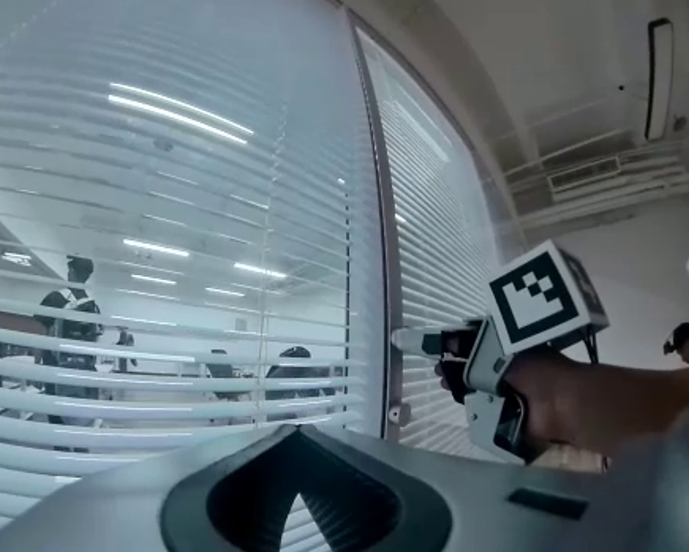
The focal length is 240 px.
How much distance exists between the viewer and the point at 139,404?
117 mm

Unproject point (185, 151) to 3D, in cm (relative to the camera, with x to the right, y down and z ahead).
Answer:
(-13.8, -12.1, 18.1)

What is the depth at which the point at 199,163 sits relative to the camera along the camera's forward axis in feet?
0.619

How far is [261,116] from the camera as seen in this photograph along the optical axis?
25.2cm

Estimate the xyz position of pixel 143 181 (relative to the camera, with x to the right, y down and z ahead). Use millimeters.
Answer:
(-160, -86, 151)

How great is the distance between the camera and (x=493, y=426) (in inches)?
6.37

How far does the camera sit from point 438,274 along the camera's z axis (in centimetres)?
46.6

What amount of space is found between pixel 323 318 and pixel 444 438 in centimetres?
36.7

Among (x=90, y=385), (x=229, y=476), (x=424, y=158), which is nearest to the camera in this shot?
(x=229, y=476)

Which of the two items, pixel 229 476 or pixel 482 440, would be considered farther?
pixel 482 440

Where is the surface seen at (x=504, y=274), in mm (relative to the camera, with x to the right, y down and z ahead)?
(129, -5, 182)

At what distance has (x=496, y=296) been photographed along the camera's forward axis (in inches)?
6.95

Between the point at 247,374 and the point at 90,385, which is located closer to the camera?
the point at 90,385

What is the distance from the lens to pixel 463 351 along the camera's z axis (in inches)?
8.02

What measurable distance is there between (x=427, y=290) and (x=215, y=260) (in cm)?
34.4

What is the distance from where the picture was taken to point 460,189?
76.9 centimetres

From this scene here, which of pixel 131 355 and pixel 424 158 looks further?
pixel 424 158

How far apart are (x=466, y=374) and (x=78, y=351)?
28.9 cm

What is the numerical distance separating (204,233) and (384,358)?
0.251 metres

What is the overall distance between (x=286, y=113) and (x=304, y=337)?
283mm

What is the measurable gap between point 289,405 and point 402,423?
0.161 meters

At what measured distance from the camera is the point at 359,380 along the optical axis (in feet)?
0.875

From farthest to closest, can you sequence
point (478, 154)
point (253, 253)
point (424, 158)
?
point (478, 154)
point (424, 158)
point (253, 253)
